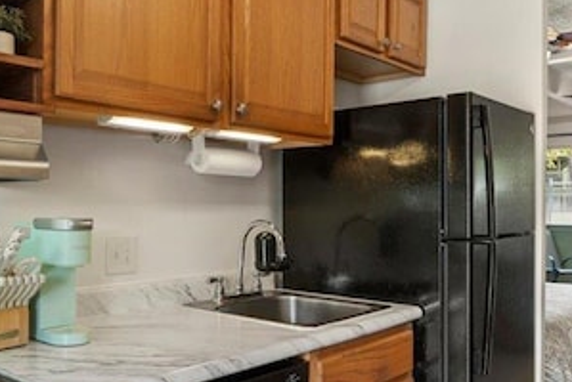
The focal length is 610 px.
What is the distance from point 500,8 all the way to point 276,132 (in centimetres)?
129

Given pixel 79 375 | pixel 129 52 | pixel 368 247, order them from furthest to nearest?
pixel 368 247 → pixel 129 52 → pixel 79 375

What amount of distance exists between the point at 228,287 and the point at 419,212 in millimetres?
763

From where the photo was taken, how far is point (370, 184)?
2330mm

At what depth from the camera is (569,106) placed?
6.71 metres

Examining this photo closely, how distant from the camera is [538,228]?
110 inches

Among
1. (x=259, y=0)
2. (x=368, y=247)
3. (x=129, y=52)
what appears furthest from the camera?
(x=368, y=247)

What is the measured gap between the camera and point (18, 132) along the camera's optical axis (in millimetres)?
1305

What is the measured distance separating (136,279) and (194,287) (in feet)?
0.86

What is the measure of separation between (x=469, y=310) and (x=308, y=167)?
791mm

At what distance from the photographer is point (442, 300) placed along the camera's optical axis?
7.20ft

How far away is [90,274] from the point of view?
6.17 ft

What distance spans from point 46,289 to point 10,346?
18 centimetres

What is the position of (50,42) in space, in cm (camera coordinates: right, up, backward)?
(-56, 35, -137)

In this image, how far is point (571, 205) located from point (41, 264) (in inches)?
285

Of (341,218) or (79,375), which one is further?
(341,218)

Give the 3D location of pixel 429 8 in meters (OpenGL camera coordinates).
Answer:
(0.62, 0.82, -2.92)

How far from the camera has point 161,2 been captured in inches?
64.9

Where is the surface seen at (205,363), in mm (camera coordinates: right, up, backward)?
(-188, -398, -1386)

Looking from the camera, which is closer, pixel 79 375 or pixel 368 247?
pixel 79 375

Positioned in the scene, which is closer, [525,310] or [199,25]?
[199,25]

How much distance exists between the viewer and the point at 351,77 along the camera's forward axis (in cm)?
294

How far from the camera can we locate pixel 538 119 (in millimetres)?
2743
